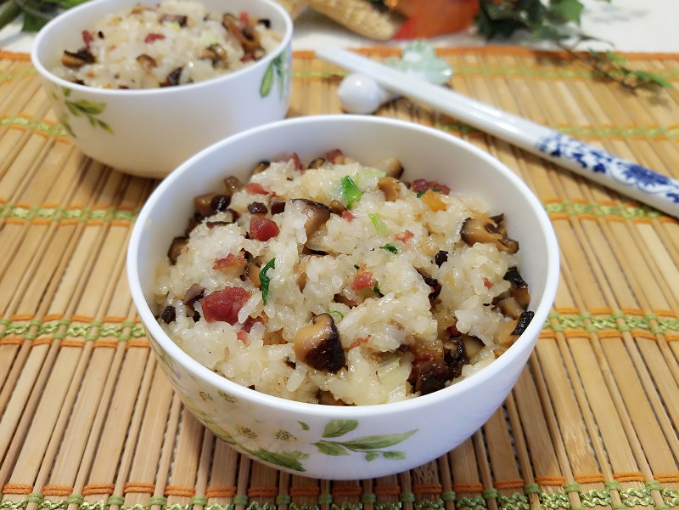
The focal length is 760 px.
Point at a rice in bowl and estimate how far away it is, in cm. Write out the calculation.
Position in the image: (340, 283)
Edges: (157, 278), (526, 291)
Apparent span = sqrt((526 - 157)^2 + (291 - 278)^2) = 369 px
Real span: about 10.3 cm
Depth = focal length * real span / apparent span = 760 * 10.3 / 369 = 21.2 cm
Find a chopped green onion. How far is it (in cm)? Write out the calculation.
Position in the image: (266, 279)
Edges: (264, 303), (272, 258)
Apparent span = sqrt((272 - 264)^2 + (303 - 258)^2) = 46 px
Real span: about 1.2 cm
Depth = focal length * real span / apparent span = 760 * 1.2 / 46 = 19.8 cm
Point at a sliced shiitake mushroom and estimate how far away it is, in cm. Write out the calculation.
Position in the image: (320, 344)
Edges: (311, 320), (330, 372)
Apparent span = sqrt((330 - 311)^2 + (372 - 320)^2) = 55 px
Real span: about 1.4 cm
Depth = focal length * real span / apparent span = 760 * 1.4 / 55 = 19.3 cm
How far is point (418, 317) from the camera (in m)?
0.199
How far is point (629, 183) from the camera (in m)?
0.302
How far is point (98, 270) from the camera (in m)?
0.277
